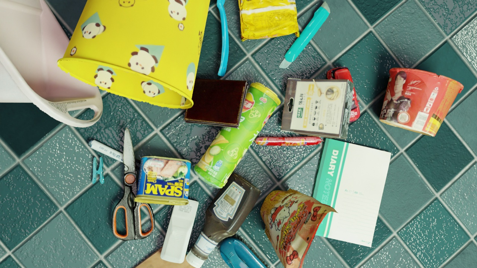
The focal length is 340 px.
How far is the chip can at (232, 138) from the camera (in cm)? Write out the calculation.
Edges: (269, 88), (204, 182)
Physical size across the line of sight ≈ 22.8 cm
Apparent size = √((269 - 204)² + (182 - 88)²) = 114 px
Distance from the camera = focal length × physical size / apparent size = 340 × 22.8 / 114 = 68.0 cm
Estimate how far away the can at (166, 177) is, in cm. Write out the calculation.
Edges: (137, 180), (189, 180)
Physical size across the line of sight ≈ 10.1 cm
Apparent size = 189 - 137 = 52 px
Distance from the camera = focal length × physical size / apparent size = 340 × 10.1 / 52 = 66.0 cm
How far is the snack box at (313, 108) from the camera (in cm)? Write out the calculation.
Edges: (283, 107), (351, 107)
Physical size across the line of sight ≈ 13.7 cm
Apparent size = 351 - 283 = 68 px
Distance from the camera = focal length × physical size / apparent size = 340 × 13.7 / 68 = 68.5 cm
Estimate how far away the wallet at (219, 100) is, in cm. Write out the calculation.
Edges: (186, 109), (242, 109)
Physical size across the line of sight ≈ 11.0 cm
Apparent size = 242 - 186 = 56 px
Distance from the camera = focal length × physical size / apparent size = 340 × 11.0 / 56 = 66.8 cm
